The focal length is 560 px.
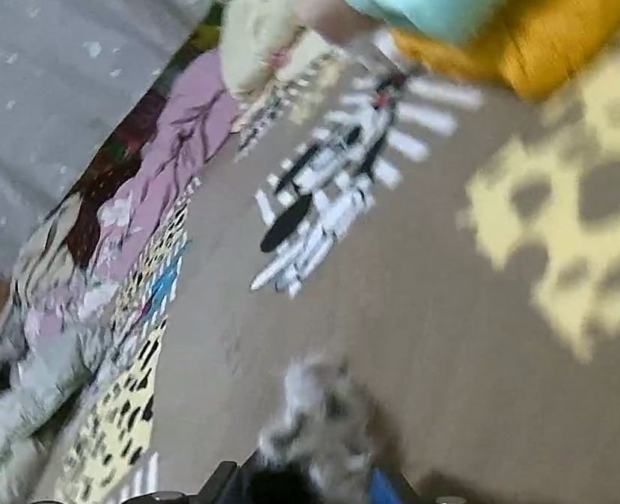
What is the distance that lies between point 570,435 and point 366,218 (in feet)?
0.684

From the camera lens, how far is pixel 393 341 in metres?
0.218

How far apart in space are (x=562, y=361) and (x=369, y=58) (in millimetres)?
397

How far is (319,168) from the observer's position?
45.5 centimetres

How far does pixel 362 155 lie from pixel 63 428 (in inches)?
28.62

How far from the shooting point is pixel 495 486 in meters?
0.132

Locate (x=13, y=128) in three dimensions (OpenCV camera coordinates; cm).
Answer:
(-93.0, -42.6, 156.6)

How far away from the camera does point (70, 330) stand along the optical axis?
3.241 ft

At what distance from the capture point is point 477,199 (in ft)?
0.761

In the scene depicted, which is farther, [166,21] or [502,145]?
[166,21]

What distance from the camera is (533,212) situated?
19.3 centimetres

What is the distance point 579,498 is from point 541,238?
0.314 ft

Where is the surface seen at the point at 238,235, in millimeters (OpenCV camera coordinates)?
(-71, -18, 558)

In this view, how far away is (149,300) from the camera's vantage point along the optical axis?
794 millimetres

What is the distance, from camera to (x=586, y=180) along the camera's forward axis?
178 mm

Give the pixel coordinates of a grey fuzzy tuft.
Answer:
(323, 422)

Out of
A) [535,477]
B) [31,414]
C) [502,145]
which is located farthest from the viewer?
[31,414]
